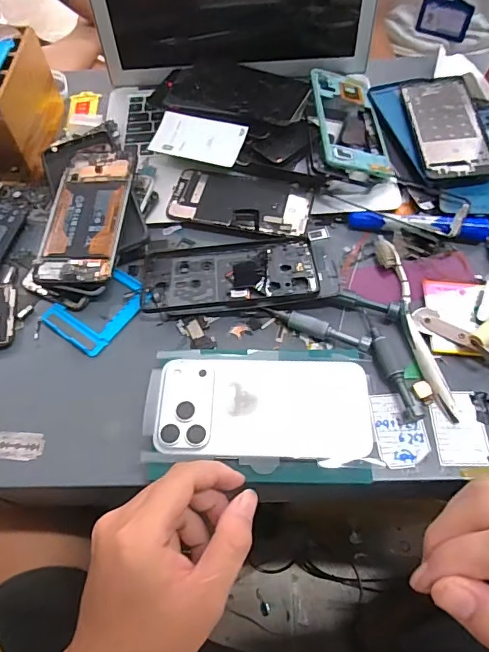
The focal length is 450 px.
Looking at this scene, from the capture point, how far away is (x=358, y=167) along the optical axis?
0.466 m

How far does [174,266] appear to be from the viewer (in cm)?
44.3

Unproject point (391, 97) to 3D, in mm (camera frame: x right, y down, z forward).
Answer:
(173, -267, 529)

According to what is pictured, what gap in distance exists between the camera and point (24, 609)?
524 millimetres

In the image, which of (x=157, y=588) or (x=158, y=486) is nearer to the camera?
(x=157, y=588)

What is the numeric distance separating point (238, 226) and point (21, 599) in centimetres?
49.4

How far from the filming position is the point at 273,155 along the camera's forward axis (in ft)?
1.590

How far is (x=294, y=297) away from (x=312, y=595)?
30.35 inches

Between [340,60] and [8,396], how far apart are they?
21.47 inches

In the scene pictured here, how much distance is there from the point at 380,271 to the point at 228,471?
0.800ft

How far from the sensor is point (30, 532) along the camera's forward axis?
55.4cm

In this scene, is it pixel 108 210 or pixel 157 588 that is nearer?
pixel 157 588

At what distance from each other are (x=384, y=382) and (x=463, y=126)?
311mm

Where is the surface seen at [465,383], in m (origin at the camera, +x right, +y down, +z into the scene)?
(0.186, 0.048, 0.379)

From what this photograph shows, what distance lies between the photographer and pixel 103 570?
0.853 ft

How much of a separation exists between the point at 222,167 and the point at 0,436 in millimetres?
331

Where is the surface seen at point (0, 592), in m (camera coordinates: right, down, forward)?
(-0.280, 0.305, 0.516)

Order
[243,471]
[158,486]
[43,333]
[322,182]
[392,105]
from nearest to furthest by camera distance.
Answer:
1. [158,486]
2. [243,471]
3. [43,333]
4. [322,182]
5. [392,105]

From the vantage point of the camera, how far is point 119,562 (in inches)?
10.00

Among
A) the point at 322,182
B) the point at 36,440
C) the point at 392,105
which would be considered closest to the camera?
the point at 36,440

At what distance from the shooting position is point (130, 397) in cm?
38.6

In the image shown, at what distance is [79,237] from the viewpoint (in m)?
0.423

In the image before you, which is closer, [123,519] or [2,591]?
[123,519]
